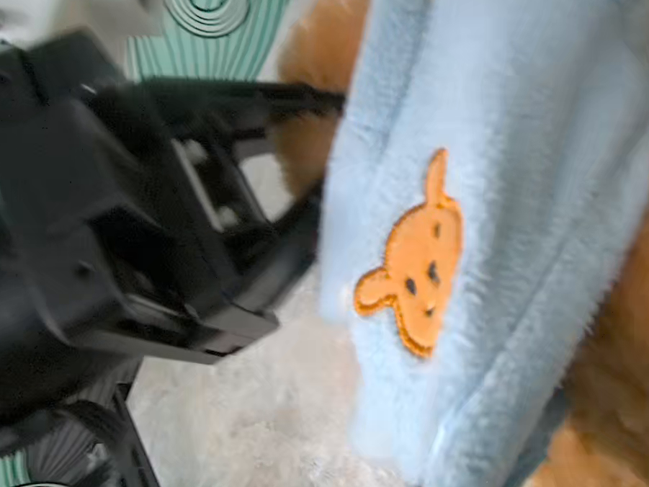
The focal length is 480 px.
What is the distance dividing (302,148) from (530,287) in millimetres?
96

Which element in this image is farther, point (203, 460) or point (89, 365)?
point (203, 460)

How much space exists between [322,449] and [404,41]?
276 mm

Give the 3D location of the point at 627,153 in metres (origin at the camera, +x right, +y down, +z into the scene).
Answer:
(0.057, -0.016, 0.081)

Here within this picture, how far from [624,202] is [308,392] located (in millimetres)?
310

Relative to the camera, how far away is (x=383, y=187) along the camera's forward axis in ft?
0.368

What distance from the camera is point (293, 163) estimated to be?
0.525 ft

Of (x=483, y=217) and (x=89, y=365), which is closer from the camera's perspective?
(x=483, y=217)

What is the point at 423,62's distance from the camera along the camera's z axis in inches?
4.49

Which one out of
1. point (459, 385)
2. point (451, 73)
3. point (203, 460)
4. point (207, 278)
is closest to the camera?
point (459, 385)

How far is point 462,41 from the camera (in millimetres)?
103

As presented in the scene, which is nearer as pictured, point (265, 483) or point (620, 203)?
point (620, 203)

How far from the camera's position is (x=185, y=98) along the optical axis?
0.146 m

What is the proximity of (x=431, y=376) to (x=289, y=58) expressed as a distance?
0.121m

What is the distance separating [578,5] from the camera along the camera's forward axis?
0.304ft

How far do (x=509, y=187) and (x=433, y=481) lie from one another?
4.8cm

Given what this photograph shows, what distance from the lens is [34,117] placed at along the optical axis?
0.118m

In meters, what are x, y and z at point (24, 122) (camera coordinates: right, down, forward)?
(-0.059, -0.024, 0.117)

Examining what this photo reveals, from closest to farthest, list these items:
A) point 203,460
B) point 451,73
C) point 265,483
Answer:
point 451,73 → point 265,483 → point 203,460

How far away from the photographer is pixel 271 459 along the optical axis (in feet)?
1.236

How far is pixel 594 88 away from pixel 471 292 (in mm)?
47

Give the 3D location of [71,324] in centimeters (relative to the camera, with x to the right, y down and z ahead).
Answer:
(-4.6, 1.4, 10.7)

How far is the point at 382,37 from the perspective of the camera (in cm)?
12.5
